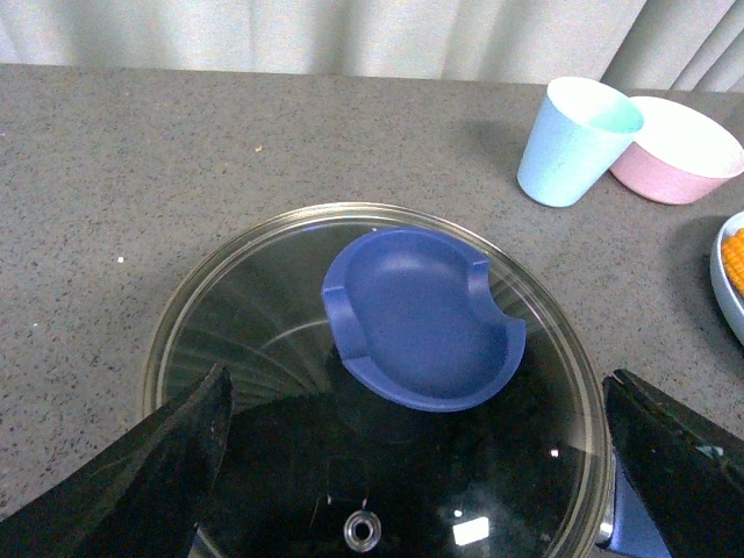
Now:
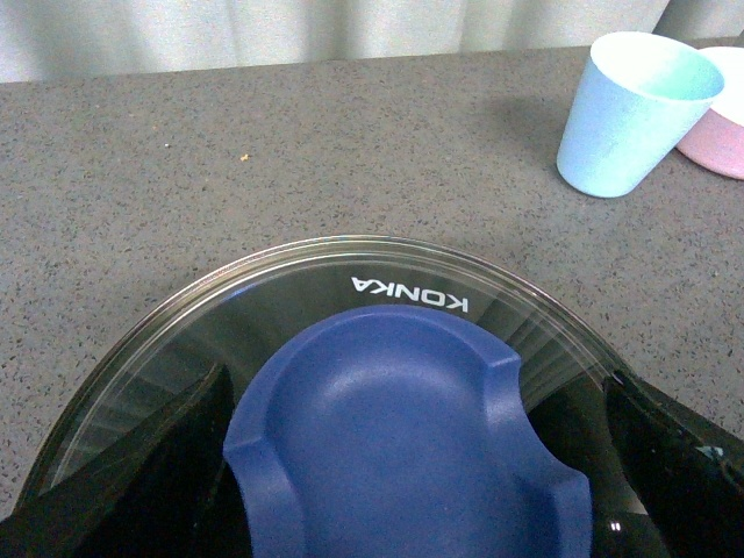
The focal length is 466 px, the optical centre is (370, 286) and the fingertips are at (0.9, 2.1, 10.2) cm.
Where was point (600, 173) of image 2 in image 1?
[550, 186]
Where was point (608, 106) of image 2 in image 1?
[558, 133]
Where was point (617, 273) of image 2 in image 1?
[560, 265]
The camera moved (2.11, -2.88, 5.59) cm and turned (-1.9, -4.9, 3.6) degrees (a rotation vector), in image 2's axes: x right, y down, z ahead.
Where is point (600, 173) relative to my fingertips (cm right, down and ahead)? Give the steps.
In image 1: (550, 186)
Lens distortion: small
With the camera's turn undone = (550, 186) rotated by (1.9, 4.9, -3.6) degrees = (592, 153)
Shift in y = 153 − 173 = -20 px
Pixels from centre = 153 − 286 = -133 px
Depth = (focal length × move down − pixels from centre × move ahead) ÷ shift = (466 × (-2.88) − (-133) × 5.59) ÷ (-20) = (-1342.08 − (-743.47)) ÷ (-20) = -598.61 ÷ (-20) = 29.9 cm
Right of the camera ≈ 14.9 cm
Down from the camera ≈ -7.3 cm
From the fingertips = (right, down, depth) − fingertips = (14.9, -7.3, 29.9) − (0.9, 2.1, 10.2) = (14.0, -9.4, 19.7) cm
Is that point where the fingertips would close? no
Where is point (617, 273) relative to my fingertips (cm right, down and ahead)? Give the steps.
In image 1: (560, 265)
Lens distortion: small
With the camera's turn undone = (560, 265) rotated by (1.9, 4.9, -3.6) degrees = (607, 235)
Shift in y = 235 − 273 = -38 px
Pixels from centre = 235 − 286 = -51 px
Depth = (focal length × move down − pixels from centre × move ahead) ÷ shift = (466 × (-2.88) − (-51) × 5.59) ÷ (-38) = (-1342.08 − (-285.09)) ÷ (-38) = -1056.99 ÷ (-38) = 27.8 cm
Right of the camera ≈ 14.9 cm
Down from the camera ≈ -0.7 cm
From the fingertips = (right, down, depth) − fingertips = (14.9, -0.7, 27.8) − (0.9, 2.1, 10.2) = (14.0, -2.8, 17.6) cm
Is that point where the fingertips would close? no
